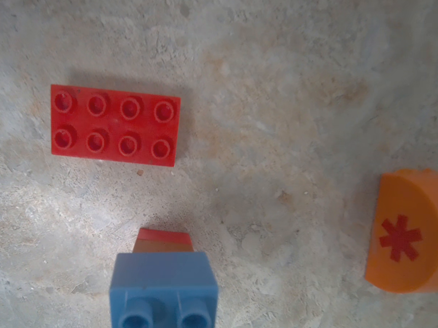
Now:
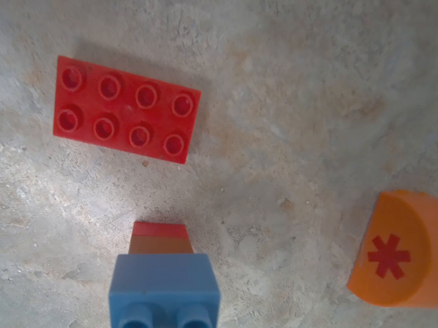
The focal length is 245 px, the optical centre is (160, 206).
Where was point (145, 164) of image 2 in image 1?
[140, 173]
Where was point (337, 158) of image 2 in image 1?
[328, 145]
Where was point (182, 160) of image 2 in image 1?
[171, 163]
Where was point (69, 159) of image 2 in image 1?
[70, 177]
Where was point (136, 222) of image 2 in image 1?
[138, 230]
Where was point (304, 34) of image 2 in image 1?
[274, 34]
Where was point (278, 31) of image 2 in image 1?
[249, 35]
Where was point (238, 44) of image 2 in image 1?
[213, 52]
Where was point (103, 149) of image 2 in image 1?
[99, 163]
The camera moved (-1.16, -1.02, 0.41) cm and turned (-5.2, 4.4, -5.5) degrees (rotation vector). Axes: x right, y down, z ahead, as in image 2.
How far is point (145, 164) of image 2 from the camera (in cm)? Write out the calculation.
Same point in image 1: (140, 173)
Lens distortion: small
With the camera's turn undone = (140, 173) rotated by (5.2, -4.4, 5.5) degrees = (125, 147)
Parallax in x = 125 − 145 = -20 px
Pixels from centre = 125 − 160 = -35 px
Depth = (focal length × move right − pixels from centre × move ahead) / parallax = (245 × (-1.16) − (-35) × 0.41) / (-20) = (-284.2 − (-14.35)) / (-20) = -269.85 / (-20) = 13.5 cm
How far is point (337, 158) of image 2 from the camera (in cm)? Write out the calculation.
Same point in image 1: (328, 145)
Lens distortion: small
With the camera's turn undone = (328, 145) rotated by (5.2, -4.4, 5.5) degrees = (311, 140)
Parallax in x = 311 − 337 = -26 px
Pixels from centre = 311 − 160 = 151 px
Depth = (focal length × move right − pixels from centre × move ahead) / parallax = (245 × (-1.16) − 151 × 0.41) / (-26) = (-284.2 − 61.91) / (-26) = -346.11 / (-26) = 13.3 cm
